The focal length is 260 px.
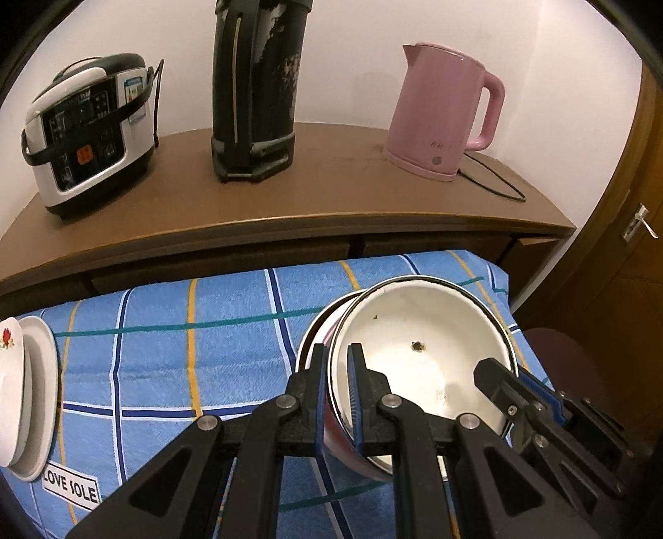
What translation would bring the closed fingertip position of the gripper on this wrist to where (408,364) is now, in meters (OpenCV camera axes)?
(0.048, 0.015, 0.022)

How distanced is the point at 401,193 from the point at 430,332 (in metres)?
0.222

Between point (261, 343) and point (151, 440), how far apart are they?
0.127m

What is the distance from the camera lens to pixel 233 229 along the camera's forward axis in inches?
9.09

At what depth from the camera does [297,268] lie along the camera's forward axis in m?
0.263

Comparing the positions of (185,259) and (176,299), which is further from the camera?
(185,259)

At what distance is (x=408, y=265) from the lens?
0.292 meters

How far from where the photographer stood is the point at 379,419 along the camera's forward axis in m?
0.072

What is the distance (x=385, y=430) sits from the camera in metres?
0.067

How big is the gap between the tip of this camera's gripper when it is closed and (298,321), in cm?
9.5

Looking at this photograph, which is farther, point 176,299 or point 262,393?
point 176,299

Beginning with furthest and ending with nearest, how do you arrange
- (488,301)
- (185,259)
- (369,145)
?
(369,145) → (488,301) → (185,259)

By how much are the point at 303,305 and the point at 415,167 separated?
0.297m

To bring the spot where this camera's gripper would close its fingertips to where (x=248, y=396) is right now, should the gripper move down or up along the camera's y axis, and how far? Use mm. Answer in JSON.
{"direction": "down", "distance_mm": 48}

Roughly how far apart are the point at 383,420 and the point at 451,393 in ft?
0.317

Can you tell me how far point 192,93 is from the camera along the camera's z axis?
368 millimetres

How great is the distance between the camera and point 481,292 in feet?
0.916

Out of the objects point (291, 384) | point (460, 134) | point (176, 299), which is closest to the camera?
point (291, 384)

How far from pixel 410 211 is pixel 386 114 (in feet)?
1.426

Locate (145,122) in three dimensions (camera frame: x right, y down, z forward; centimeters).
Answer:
(-26.1, -22.6, 22.5)

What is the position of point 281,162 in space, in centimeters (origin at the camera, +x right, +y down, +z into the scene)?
(-6.7, -15.8, 29.6)

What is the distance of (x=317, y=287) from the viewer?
0.248 metres

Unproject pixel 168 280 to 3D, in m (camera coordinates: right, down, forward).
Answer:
(-0.184, -0.006, 0.241)

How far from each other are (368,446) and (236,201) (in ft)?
0.854

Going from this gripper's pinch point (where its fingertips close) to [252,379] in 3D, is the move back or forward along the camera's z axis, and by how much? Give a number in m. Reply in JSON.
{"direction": "forward", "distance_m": 0.050}

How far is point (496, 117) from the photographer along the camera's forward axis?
316 mm

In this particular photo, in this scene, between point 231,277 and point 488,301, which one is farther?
point 488,301
